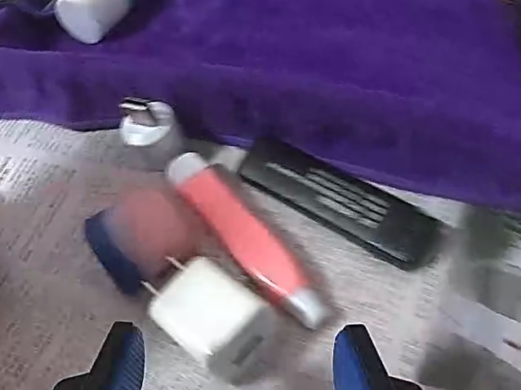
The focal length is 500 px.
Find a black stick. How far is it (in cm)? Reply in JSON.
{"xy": [340, 201], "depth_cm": 17.4}
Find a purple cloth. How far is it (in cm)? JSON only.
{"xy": [352, 38], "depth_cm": 23.0}
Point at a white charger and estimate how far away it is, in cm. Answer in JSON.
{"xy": [217, 316], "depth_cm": 14.6}
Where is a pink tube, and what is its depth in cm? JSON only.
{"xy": [246, 238], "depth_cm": 17.5}
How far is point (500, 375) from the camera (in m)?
0.137
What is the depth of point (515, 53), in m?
0.203
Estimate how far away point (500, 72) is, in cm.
19.8
